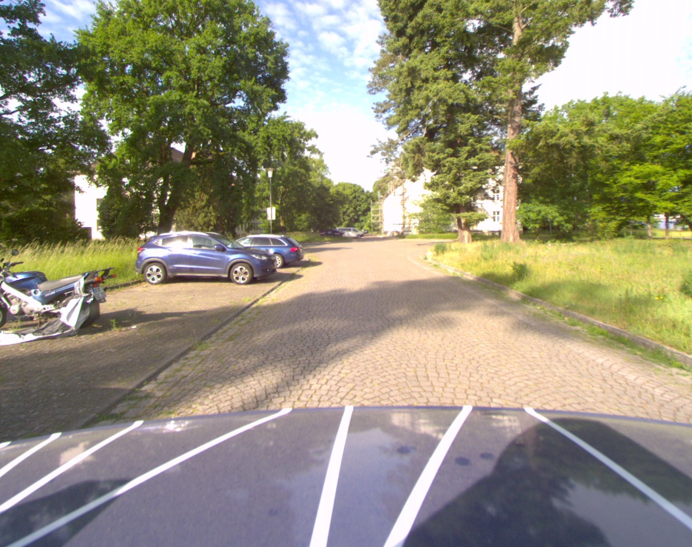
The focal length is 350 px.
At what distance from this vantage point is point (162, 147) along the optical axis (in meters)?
32.4

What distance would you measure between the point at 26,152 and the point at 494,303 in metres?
25.1

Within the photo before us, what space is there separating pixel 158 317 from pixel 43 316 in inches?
78.3

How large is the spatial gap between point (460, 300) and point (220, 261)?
6.87 meters

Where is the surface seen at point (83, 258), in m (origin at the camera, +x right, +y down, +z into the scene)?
(-8.38, -0.54, 11.35)

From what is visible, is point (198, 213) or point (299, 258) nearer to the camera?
point (299, 258)

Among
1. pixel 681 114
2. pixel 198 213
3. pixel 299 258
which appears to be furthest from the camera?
pixel 198 213

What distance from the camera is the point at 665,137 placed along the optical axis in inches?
945

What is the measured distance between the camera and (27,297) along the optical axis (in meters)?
5.53

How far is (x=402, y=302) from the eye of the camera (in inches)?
323

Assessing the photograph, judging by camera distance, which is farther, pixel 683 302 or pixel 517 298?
pixel 517 298

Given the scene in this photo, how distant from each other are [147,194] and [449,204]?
22344 millimetres

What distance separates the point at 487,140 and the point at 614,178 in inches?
493

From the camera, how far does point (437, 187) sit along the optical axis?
21763 mm

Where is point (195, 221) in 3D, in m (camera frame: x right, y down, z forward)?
(-20.20, -7.06, 47.06)

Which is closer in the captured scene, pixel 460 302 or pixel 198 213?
pixel 460 302

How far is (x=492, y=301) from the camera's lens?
851cm

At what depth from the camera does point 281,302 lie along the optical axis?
8848 millimetres

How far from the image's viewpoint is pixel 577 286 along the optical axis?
26.1 feet

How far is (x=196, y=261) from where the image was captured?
10.5 metres

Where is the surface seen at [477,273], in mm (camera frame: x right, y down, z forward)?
(4377, -39, 11634)

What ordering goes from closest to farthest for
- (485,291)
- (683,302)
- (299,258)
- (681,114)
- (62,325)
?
(62,325) → (683,302) → (485,291) → (299,258) → (681,114)

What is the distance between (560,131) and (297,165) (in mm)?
53385
